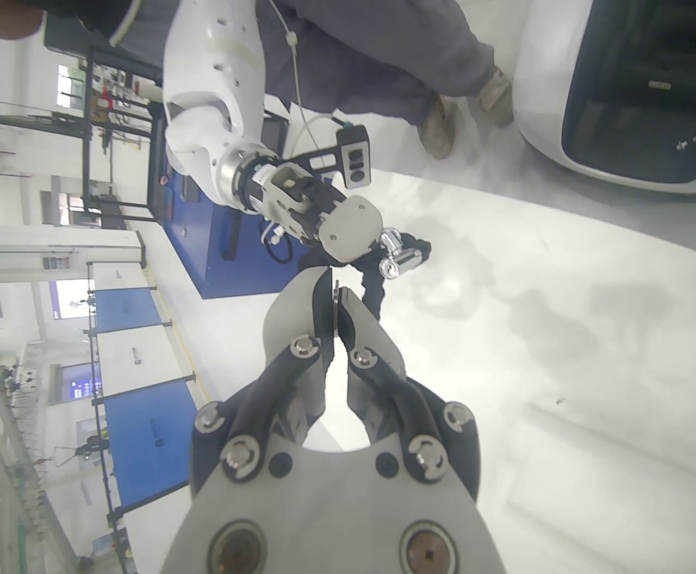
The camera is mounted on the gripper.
The depth of the thin flat key near (335,305) is 5 inches.
Between pixel (468,107) and pixel (415,449), the one that comes first in depth is pixel (415,449).
Pixel (415,449) and the thin flat key near (335,305) are 3 inches apart.
Comparing pixel (131,500) with pixel (359,311), the object at greater depth is pixel (131,500).
Seen from the camera, pixel (72,188) lies at a depth of 207 inches.
The vector from pixel (616,320) to pixel (468,107) has a length of 39 inches.
